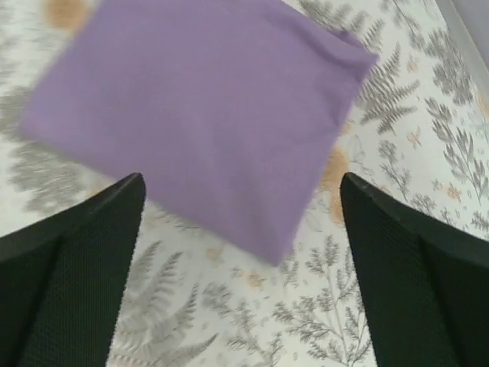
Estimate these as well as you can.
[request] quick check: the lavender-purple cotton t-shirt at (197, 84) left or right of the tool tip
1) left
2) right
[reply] 1) left
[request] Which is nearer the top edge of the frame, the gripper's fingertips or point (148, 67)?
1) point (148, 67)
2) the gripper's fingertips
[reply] 1) point (148, 67)
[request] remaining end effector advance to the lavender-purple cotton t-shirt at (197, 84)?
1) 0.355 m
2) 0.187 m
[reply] 2) 0.187 m
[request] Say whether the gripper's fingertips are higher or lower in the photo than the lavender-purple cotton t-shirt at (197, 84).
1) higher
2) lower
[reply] 2) lower
